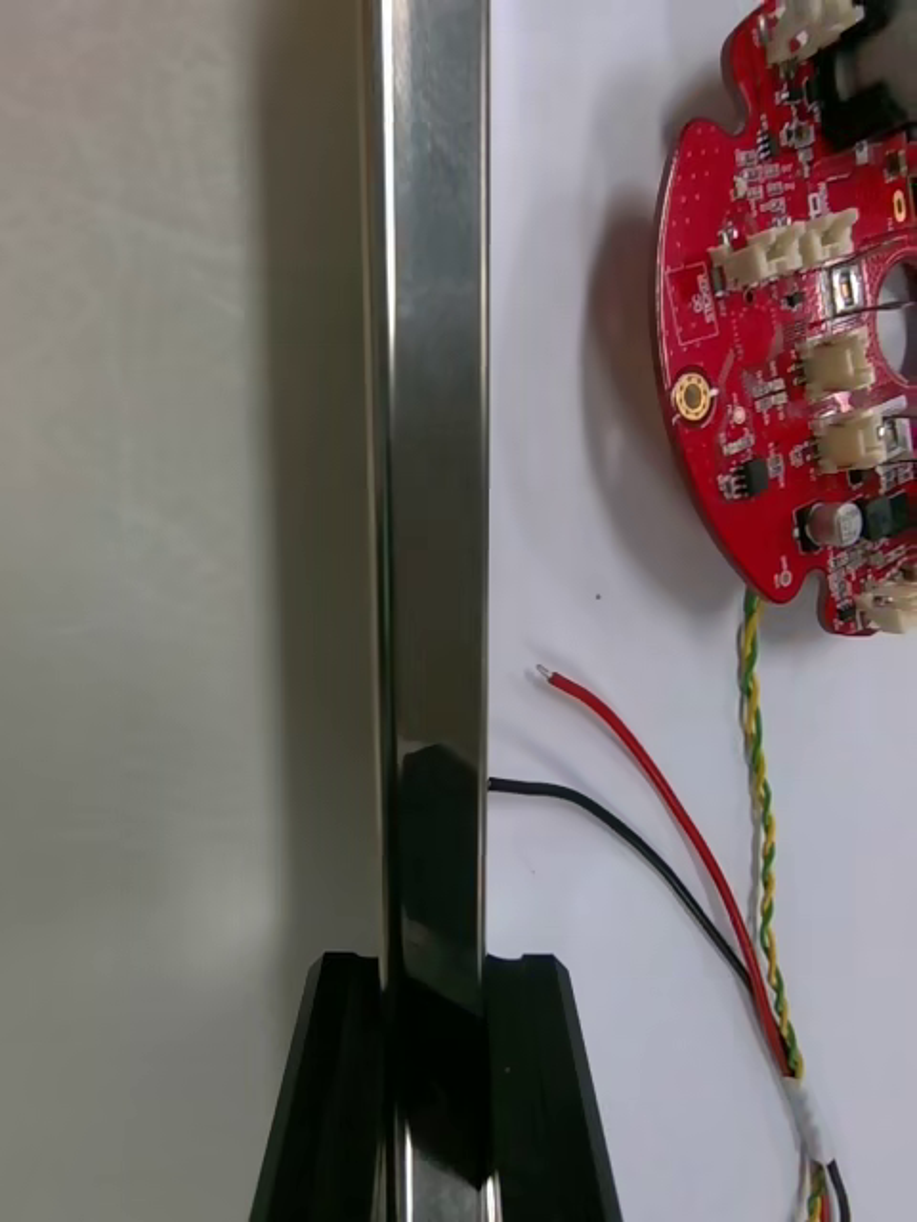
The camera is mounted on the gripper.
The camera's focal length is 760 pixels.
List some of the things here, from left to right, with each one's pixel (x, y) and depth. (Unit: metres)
red circuit board: [742, 421], 0.131 m
green yellow twisted wire: [751, 720], 0.148 m

